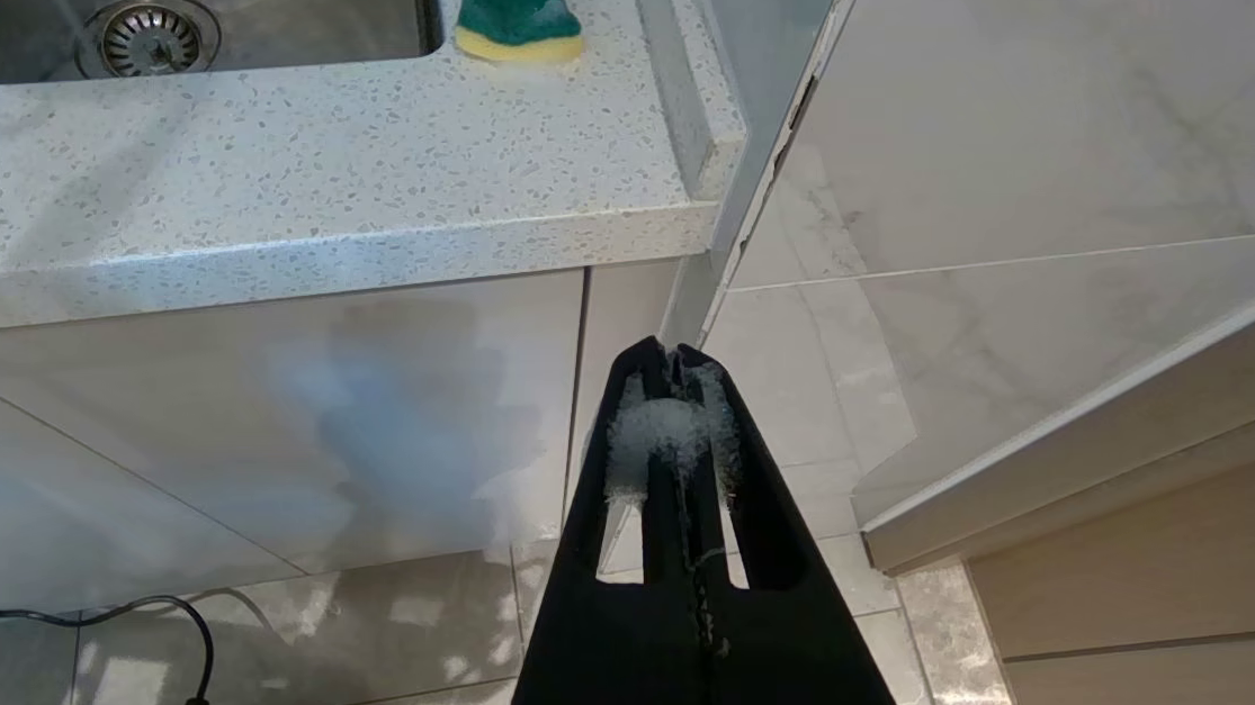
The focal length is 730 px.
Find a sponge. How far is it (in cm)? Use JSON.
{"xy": [519, 27], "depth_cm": 31.3}
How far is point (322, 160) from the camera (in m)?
0.300
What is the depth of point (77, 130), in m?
0.299
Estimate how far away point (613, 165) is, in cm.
30.4
